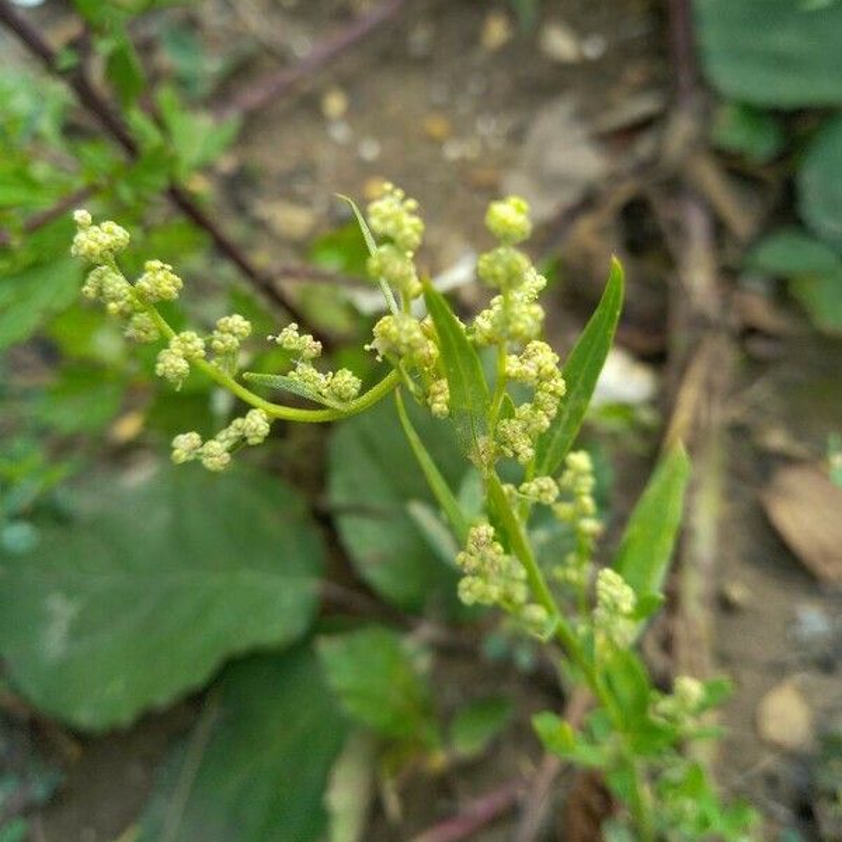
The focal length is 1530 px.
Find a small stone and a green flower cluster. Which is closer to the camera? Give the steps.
Small stone: pixel (785, 719), depth ≈ 27.2 cm
Green flower cluster: pixel (578, 518), depth ≈ 21.5 cm
Compare the depths: 21.5 < 27.2
Closer to the camera: green flower cluster
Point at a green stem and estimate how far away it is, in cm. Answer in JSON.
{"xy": [573, 647], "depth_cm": 21.3}
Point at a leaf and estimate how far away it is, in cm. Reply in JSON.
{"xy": [583, 373], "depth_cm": 19.8}
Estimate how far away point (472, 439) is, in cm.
18.3
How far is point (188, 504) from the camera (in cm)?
31.1
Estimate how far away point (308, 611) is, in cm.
30.2
